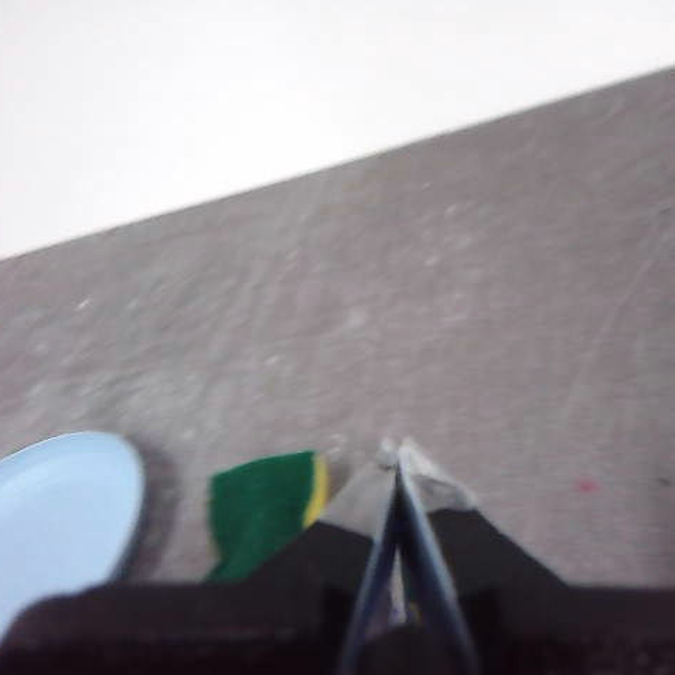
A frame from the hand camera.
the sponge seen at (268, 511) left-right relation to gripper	left
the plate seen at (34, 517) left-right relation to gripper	left
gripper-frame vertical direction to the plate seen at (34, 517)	down
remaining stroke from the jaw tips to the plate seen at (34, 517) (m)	0.268
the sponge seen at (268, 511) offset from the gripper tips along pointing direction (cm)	19.5
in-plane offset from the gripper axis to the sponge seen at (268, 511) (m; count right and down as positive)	(-0.074, 0.149)
